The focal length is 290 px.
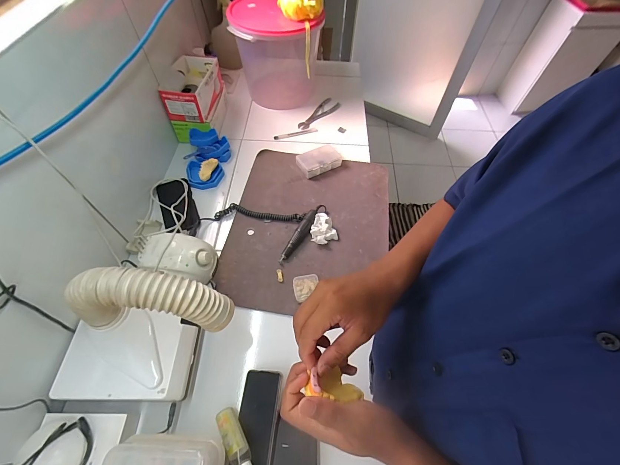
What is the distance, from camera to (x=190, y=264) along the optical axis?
1.932 ft

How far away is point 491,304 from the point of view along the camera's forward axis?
0.259 metres

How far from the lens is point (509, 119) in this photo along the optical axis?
7.258 ft

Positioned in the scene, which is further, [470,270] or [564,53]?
[564,53]

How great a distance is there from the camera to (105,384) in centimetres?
47.1

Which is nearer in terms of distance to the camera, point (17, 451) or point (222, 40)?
point (17, 451)

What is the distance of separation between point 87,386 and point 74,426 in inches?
2.16

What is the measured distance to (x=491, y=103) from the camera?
224.2 cm

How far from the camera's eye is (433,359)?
1.008 feet

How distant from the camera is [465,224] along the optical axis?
0.301m

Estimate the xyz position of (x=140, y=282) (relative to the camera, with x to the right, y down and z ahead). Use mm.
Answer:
(-240, 71, 405)

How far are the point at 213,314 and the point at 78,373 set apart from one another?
0.849 feet

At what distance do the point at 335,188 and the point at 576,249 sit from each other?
0.621m

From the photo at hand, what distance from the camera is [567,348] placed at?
0.663 feet

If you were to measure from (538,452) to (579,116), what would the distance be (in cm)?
25.4

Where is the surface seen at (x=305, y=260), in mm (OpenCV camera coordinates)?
(-10, 66, 673)

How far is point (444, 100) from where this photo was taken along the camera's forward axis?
1942 millimetres

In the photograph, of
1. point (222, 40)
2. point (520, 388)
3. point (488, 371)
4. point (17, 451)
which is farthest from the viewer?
point (222, 40)

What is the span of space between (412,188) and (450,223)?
5.715 feet

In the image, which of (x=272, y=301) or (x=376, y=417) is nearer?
(x=376, y=417)

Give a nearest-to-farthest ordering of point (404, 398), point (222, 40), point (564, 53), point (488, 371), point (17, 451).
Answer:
point (488, 371), point (404, 398), point (17, 451), point (222, 40), point (564, 53)

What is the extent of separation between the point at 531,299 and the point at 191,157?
2.694 ft

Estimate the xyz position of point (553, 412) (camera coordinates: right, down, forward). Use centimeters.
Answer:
(17.1, 12.7, 20.1)
